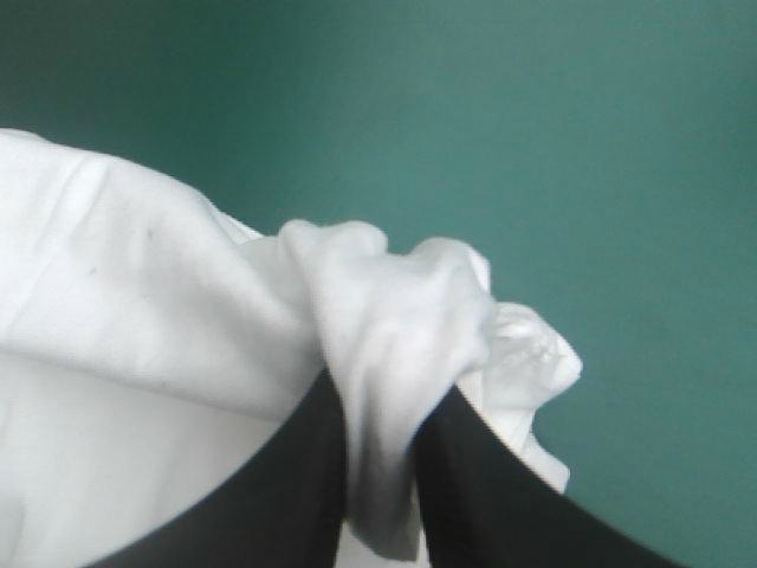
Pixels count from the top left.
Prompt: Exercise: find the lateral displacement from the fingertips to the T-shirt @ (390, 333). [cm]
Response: Right: 0.1 centimeters.

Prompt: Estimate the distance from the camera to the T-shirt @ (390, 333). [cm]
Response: 10.6 centimeters.

